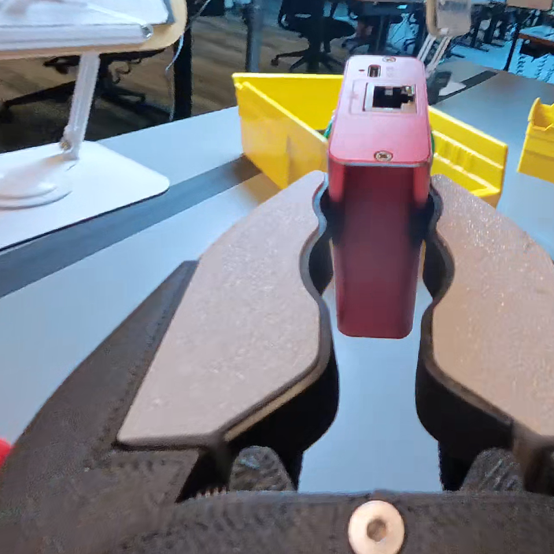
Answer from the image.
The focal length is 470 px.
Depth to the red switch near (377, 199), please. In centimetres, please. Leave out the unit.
10.4
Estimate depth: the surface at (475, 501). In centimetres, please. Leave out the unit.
5.3
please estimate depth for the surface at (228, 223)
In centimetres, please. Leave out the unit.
49.1
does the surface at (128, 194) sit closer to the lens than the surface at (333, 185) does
no
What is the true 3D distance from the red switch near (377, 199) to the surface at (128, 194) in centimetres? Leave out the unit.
45.2
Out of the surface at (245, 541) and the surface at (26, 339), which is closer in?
surface at (245, 541)
